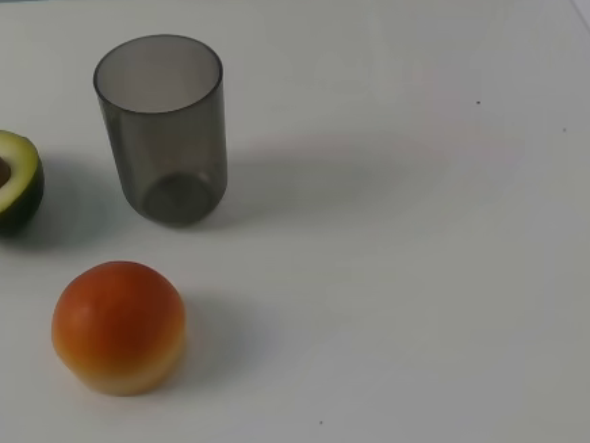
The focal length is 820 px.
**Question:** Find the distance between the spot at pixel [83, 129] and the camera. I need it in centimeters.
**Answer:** 57.3 centimeters

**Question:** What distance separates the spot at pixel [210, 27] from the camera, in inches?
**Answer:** 26.1 inches

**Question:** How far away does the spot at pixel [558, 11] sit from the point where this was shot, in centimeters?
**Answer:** 67.6 centimeters

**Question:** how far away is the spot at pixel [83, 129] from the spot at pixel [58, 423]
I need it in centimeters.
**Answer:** 23.1 centimeters

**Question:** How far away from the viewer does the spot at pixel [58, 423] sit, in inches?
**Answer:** 16.4 inches

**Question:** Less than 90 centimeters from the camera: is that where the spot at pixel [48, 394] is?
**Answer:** Yes

